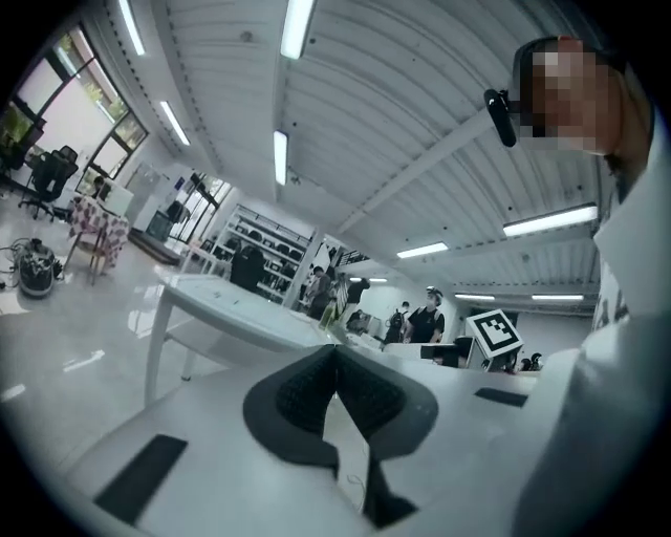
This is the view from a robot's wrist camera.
Input: What's farther from the viewpoint: point 323,125 or point 281,217? Reply in plain English.
Output: Comparing point 281,217 and point 323,125, the more distant object is point 281,217.
Input: distance camera point 395,130
[feet] Reply in plain English.
Output: Point 395,130 appears at a camera distance of 4.7ft.
Input: Point 463,281 nearer to the lens than point 266,331? True or false?
Output: False.
Input: So how far away from us is point 195,307 in this picture, in feet? Reply in plain English.
Output: The camera sees point 195,307 at a depth of 1.4ft.
Input: At what distance from the camera does point 452,272 appear, in feet? Reply in plain English.
Output: As far as I can tell, point 452,272 is 12.4ft from the camera.
Input: I'm wondering how far point 395,130 is from point 195,307. [feet] Reply in plain English.
Output: The actual distance between point 195,307 and point 395,130 is close to 7.7ft.
